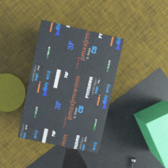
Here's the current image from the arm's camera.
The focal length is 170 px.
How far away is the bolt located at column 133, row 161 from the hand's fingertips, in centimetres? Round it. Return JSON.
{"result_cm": 34}

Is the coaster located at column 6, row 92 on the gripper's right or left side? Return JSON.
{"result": "left"}

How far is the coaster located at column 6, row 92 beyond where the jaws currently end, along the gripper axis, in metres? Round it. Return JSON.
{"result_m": 0.28}

